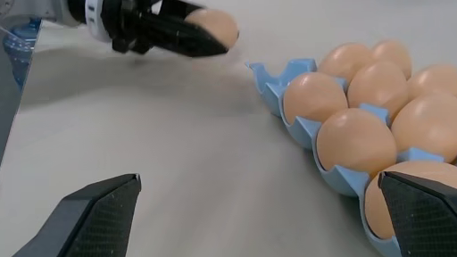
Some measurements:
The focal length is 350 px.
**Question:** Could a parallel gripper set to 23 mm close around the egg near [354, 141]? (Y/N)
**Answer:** N

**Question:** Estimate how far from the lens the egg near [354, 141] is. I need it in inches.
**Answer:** 7.3 in

